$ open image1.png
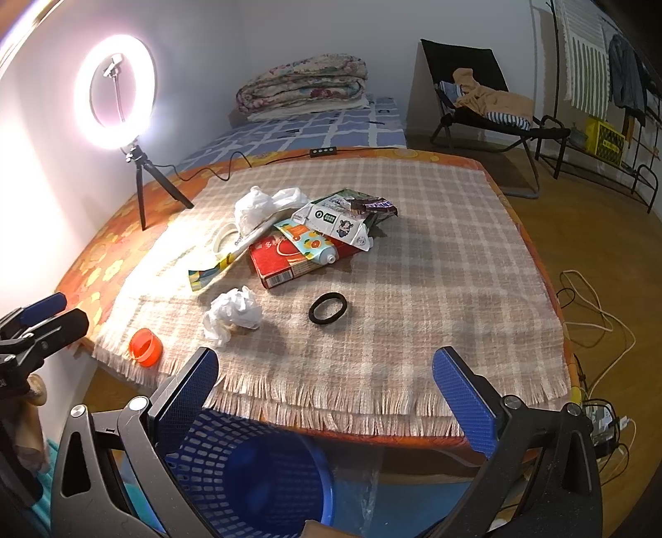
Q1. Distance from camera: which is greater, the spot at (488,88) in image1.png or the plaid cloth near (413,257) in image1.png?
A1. the spot at (488,88) in image1.png

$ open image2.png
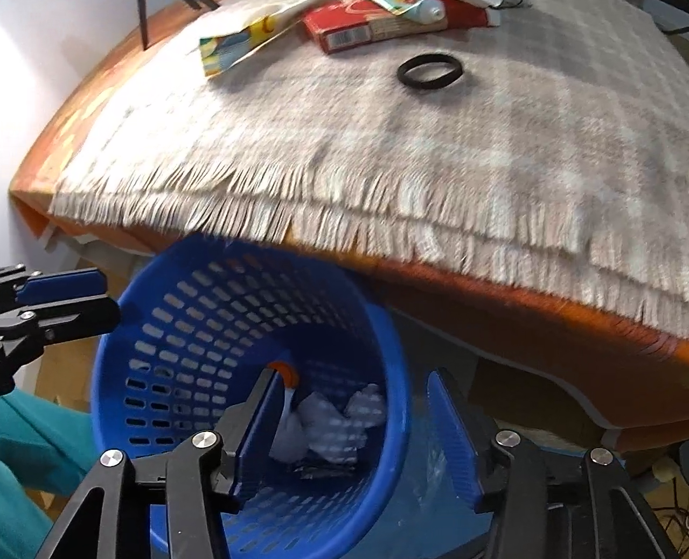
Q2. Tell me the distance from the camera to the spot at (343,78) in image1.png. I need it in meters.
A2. 1.031 metres

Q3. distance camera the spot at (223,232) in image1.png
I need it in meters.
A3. 0.405 metres

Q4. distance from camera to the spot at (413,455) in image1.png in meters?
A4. 0.378 metres

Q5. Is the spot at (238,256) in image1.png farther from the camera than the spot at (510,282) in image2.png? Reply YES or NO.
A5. YES

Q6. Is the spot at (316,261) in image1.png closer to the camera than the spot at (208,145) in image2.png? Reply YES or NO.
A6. NO

